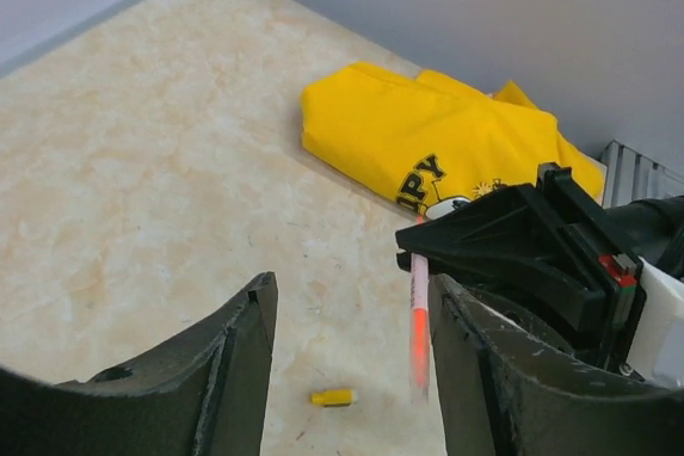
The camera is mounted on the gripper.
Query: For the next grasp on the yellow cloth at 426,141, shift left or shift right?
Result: right
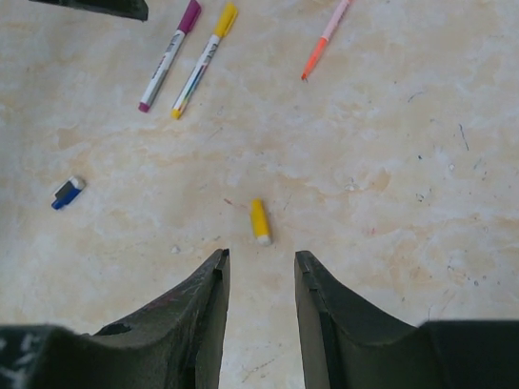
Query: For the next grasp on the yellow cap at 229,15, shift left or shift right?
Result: left
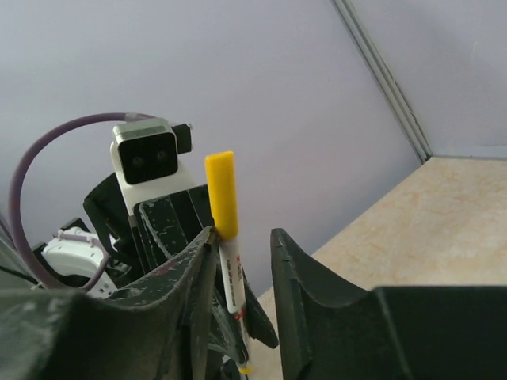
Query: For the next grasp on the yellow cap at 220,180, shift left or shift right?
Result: left
